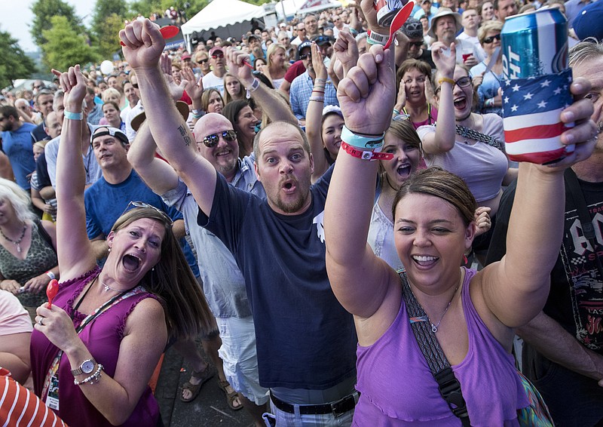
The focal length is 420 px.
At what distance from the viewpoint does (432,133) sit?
287 cm

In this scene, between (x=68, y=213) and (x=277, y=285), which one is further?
(x=68, y=213)

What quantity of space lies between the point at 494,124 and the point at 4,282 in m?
4.00

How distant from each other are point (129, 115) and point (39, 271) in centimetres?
333

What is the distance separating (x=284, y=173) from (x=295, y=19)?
2346 cm

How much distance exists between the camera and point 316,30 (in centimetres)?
883

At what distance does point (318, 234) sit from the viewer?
2.04m

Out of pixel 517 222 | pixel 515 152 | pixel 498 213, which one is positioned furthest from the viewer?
pixel 498 213

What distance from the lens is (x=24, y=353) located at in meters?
2.13

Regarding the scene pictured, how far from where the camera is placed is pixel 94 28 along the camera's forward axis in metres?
62.5

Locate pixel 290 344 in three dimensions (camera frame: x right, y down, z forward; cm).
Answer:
(-5, 61, 199)

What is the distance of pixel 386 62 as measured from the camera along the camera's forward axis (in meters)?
1.11

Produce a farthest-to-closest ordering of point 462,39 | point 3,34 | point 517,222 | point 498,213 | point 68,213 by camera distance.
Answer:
point 3,34
point 462,39
point 68,213
point 498,213
point 517,222

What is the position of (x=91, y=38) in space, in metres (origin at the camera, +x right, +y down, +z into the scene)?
(-26.02, -21.63, 52.56)

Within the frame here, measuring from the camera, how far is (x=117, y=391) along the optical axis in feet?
6.04

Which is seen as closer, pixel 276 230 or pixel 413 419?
pixel 413 419

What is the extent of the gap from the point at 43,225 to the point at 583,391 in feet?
13.0

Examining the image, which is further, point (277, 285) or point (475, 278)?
point (277, 285)

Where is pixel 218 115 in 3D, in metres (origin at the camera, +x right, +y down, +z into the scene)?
(-0.59, -0.70, 3.03)

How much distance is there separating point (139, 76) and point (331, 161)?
5.76 ft

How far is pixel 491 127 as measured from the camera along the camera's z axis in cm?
326

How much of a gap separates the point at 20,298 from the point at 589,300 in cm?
375

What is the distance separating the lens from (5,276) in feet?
11.1
